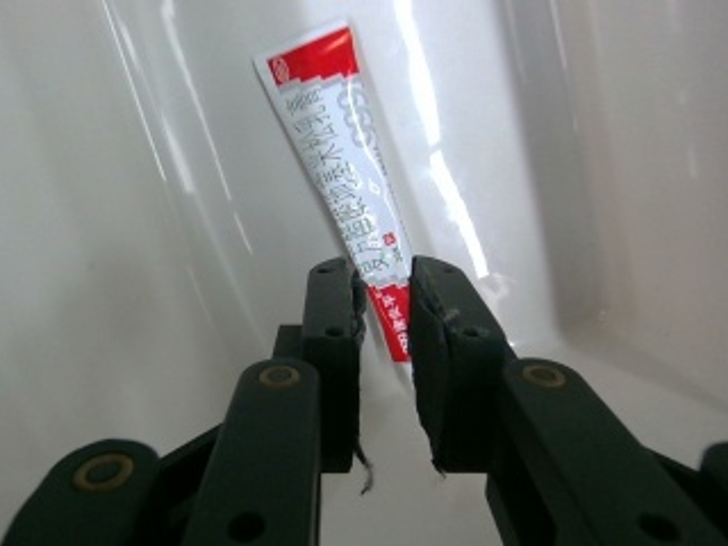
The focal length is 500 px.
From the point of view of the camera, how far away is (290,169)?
7.11 inches

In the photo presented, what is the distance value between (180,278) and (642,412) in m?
0.19

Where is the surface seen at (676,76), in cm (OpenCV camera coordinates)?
(11.1, -7.0, 17.9)

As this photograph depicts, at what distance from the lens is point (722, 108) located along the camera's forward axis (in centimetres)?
17.9

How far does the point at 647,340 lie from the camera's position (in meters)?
0.20

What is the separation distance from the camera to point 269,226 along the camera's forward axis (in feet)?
0.60

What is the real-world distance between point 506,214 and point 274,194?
8.7cm

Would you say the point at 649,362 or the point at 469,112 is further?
the point at 649,362

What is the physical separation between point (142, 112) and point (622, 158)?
17.6 centimetres

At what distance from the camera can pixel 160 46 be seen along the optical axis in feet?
0.56

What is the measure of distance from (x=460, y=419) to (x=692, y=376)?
0.17 meters

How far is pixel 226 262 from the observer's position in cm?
18.6

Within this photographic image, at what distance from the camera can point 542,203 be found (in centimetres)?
18.9

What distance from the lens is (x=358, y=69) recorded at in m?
0.17

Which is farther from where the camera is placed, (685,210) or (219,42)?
(685,210)

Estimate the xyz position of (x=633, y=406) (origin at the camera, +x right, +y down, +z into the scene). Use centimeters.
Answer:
(11.1, 5.5, 20.8)

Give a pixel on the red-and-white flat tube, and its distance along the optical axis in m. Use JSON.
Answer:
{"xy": [346, 171], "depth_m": 0.176}
